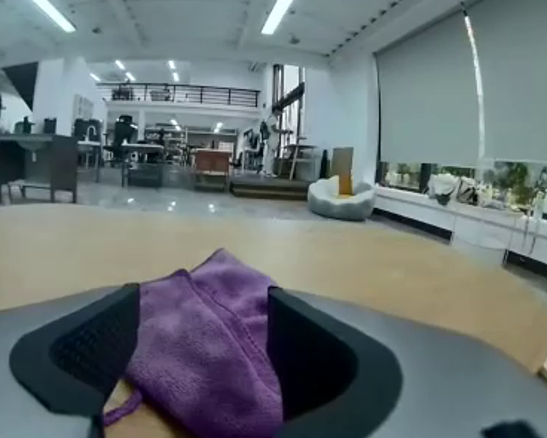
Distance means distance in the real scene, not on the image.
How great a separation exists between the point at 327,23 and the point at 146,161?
4.04 m

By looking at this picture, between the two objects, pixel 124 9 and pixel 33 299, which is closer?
pixel 33 299

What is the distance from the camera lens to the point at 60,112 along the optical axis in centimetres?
265.0

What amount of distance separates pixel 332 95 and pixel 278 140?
1526 mm

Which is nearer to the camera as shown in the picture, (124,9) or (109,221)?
(109,221)

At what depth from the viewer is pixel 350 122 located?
3913 millimetres

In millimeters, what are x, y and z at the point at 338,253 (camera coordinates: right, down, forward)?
(111, 59, 402)

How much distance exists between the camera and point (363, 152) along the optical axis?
3.71m

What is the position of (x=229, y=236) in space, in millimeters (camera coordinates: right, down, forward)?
(-79, 34, 415)

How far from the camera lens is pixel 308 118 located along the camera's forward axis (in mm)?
5069

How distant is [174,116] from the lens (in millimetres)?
4609

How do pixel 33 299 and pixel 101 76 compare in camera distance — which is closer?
pixel 33 299

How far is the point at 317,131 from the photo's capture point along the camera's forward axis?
494.0 cm

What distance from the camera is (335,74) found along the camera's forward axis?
4.06 m

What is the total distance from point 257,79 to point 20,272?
589.0 centimetres

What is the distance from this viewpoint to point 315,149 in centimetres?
487.7

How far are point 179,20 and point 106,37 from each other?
1576mm

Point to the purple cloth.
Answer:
(208, 360)
